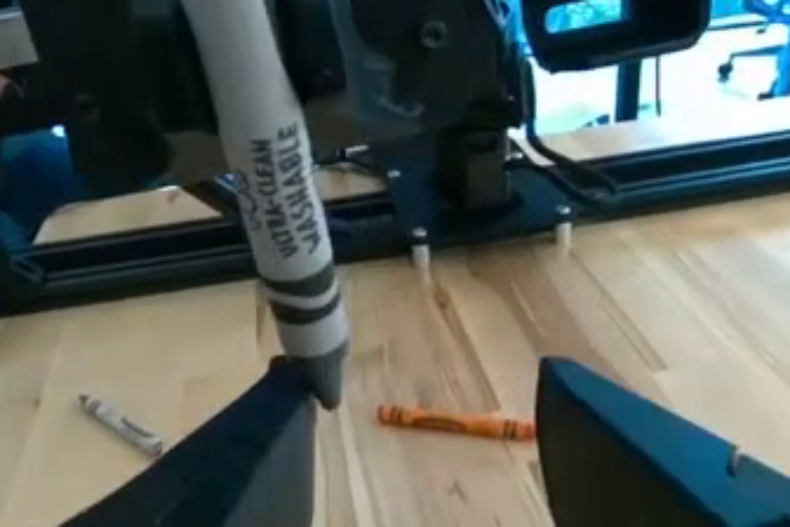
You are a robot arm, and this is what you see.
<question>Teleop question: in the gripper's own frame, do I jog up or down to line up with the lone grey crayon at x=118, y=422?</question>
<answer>down</answer>
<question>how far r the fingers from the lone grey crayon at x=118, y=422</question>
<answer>35.8 centimeters</answer>
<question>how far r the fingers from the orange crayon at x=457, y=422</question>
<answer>30.4 centimeters</answer>
